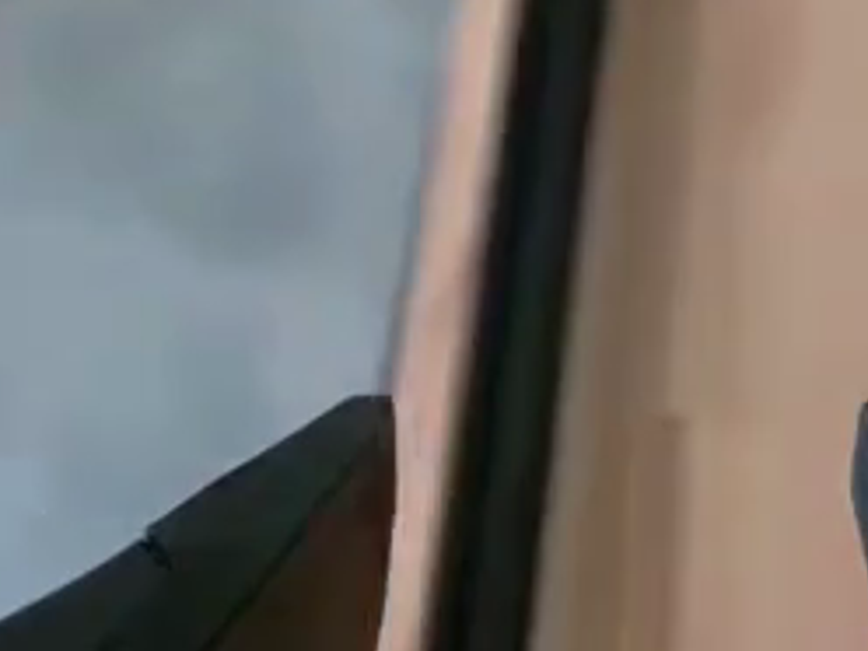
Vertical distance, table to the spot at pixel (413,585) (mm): 15
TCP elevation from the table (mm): 145
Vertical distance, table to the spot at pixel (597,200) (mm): 0
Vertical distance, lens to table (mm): 252
